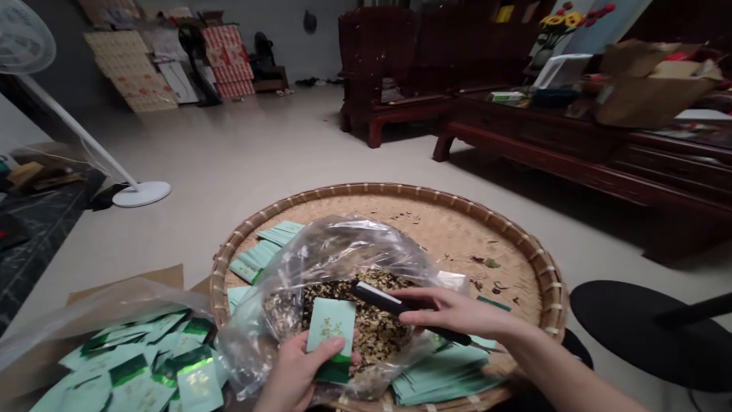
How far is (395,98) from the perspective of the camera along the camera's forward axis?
1.955 m

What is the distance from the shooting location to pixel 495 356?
0.379 m

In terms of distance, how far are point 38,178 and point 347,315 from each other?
7.950ft

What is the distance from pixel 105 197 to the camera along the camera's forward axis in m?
1.412

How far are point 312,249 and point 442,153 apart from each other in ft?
5.494

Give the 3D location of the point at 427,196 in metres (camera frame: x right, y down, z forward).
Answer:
(0.171, -0.033, 0.752)

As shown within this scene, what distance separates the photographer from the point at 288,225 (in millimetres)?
680

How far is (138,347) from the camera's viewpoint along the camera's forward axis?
0.389 meters

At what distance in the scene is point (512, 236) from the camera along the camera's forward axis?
0.604 metres

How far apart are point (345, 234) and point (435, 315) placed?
0.278 meters

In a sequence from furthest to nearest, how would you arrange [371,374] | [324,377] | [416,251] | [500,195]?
1. [500,195]
2. [416,251]
3. [371,374]
4. [324,377]

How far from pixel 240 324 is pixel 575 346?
1.786 ft

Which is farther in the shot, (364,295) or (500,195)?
(500,195)

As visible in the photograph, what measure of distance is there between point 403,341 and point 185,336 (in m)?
0.424

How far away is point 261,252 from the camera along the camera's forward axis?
1.786 ft

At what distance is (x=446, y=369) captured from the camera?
0.346 metres

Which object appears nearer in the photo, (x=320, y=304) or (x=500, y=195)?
(x=320, y=304)

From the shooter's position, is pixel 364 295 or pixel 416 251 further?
pixel 416 251

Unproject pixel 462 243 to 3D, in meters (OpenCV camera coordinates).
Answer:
(0.229, 0.123, 0.637)

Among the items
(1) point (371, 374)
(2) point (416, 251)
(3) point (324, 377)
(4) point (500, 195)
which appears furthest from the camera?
(4) point (500, 195)

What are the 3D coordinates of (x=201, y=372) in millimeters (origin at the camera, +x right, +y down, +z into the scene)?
(-271, 368, 343)

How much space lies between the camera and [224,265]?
1.627ft

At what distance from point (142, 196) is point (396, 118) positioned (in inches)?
78.27
